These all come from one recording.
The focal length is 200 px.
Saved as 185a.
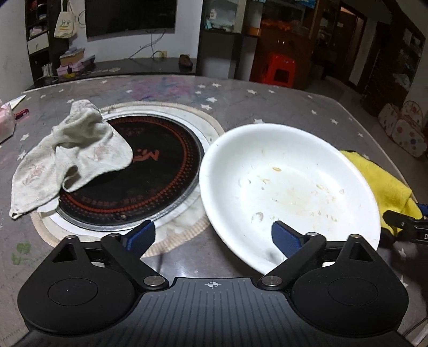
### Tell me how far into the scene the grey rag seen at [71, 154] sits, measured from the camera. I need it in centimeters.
22.6

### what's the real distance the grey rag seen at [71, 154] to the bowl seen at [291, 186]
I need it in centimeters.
29.8

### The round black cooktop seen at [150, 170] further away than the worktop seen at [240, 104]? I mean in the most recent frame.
no

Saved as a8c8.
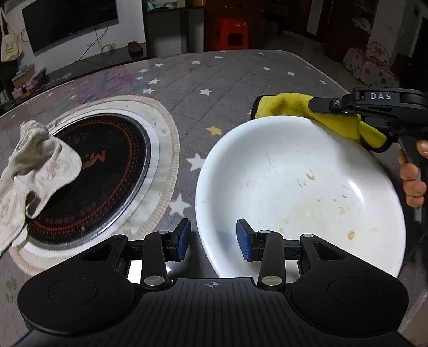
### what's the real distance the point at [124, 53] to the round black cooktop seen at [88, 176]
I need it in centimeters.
186.7

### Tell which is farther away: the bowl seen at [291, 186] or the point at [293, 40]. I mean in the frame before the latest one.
point at [293, 40]

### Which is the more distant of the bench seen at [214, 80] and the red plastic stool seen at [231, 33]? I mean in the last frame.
red plastic stool

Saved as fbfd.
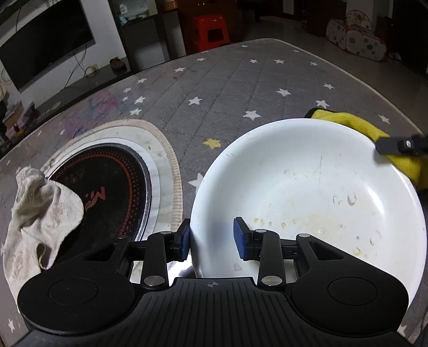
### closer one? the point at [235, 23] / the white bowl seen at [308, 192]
white bowl seen at [308, 192]

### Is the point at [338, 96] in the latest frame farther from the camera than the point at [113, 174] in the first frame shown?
yes

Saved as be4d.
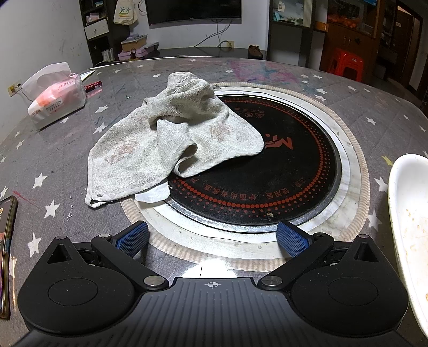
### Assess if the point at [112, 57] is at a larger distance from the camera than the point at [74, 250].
yes

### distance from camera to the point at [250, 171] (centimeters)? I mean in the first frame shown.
24.9

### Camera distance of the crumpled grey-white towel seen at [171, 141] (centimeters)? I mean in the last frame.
19.8

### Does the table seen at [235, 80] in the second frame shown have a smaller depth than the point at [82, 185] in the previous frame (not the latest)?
no

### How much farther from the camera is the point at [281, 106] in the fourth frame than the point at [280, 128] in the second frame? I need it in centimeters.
7.2

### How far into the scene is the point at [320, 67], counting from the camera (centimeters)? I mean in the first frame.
320.7

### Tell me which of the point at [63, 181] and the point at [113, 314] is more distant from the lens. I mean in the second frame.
point at [63, 181]

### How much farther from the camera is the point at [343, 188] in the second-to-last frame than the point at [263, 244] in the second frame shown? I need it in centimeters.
6.9

